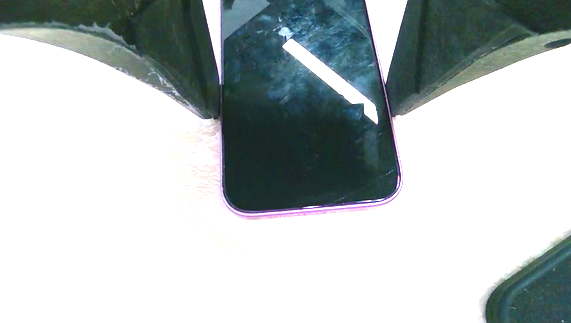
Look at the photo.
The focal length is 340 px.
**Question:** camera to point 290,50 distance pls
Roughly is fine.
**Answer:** approximately 157 millimetres

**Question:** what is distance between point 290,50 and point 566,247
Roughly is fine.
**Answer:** approximately 134 millimetres

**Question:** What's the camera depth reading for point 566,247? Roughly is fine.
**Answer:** approximately 121 millimetres

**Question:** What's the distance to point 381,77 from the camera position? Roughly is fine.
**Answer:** approximately 150 millimetres

